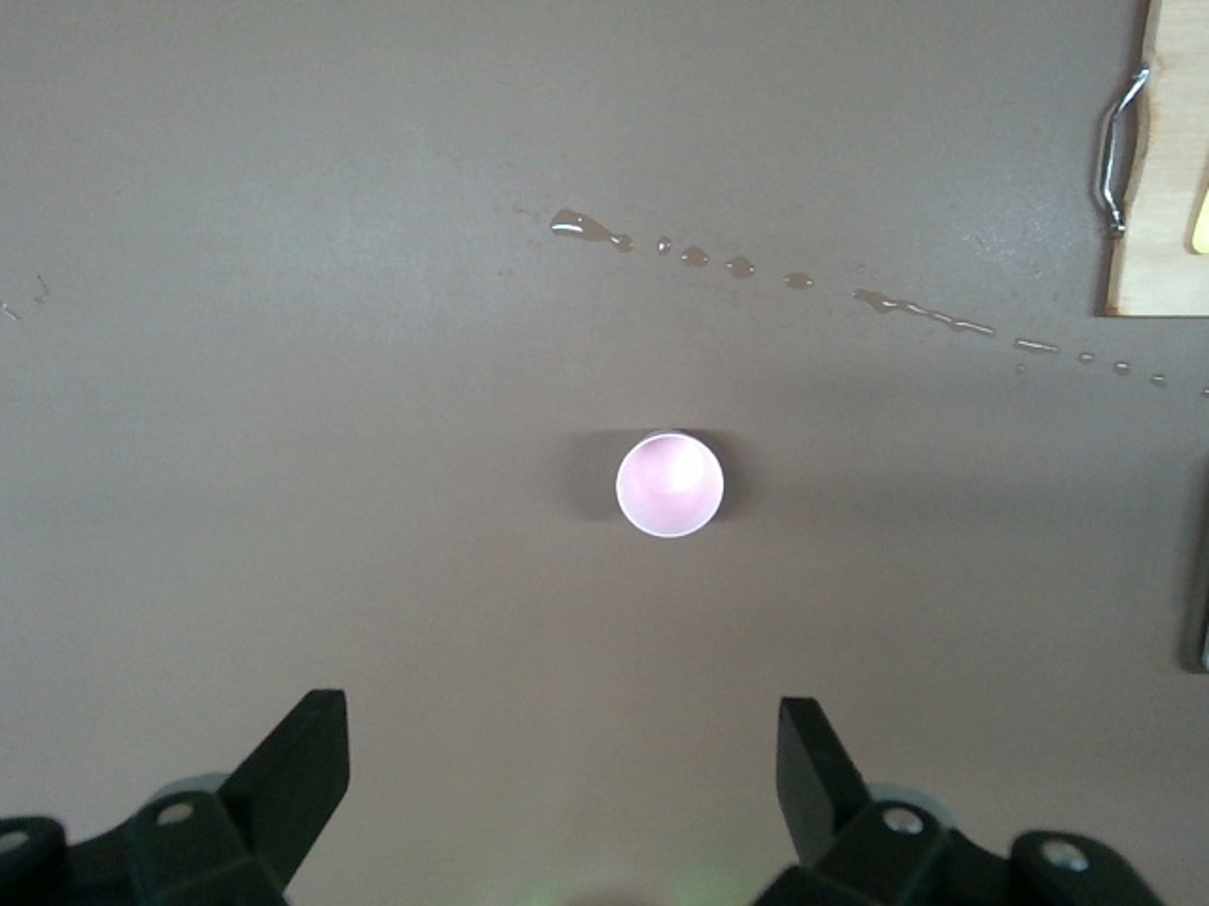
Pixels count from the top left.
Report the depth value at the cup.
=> Approximately 600 mm
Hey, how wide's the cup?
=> Approximately 85 mm
